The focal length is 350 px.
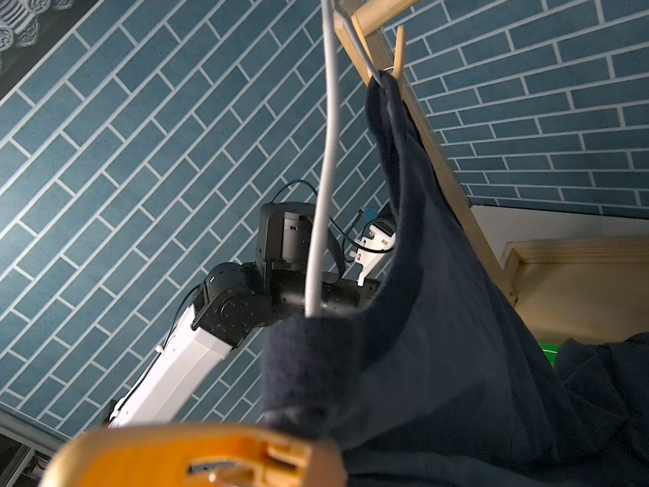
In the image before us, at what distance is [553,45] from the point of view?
2.098 ft

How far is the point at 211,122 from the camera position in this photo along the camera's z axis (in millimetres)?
684

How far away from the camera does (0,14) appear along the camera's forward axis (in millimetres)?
484

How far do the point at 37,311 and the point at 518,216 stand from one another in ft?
3.393

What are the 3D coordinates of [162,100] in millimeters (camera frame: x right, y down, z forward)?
(-296, -240, 629)

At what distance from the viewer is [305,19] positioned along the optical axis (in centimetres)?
75.2

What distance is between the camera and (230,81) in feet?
2.272

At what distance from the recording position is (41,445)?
0.585 metres

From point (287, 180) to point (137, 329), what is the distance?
0.435 meters

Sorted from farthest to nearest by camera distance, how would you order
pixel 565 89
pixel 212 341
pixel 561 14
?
pixel 565 89 → pixel 561 14 → pixel 212 341

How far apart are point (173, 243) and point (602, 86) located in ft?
2.475

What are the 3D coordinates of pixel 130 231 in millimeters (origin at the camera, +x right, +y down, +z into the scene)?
(-371, -20, 631)

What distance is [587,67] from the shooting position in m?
0.632

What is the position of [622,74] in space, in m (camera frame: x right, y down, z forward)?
(0.422, -0.224, 0.611)

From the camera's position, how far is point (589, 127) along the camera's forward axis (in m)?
0.698

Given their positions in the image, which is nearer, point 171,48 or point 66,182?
point 66,182

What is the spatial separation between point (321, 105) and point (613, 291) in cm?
61.6

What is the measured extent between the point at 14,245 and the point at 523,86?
92.5cm

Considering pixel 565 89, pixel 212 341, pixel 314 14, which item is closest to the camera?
pixel 212 341

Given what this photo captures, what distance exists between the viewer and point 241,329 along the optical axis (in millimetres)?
377

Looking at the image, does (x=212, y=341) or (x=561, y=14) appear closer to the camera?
(x=212, y=341)

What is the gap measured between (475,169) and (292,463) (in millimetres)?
960

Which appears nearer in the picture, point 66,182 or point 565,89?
point 66,182
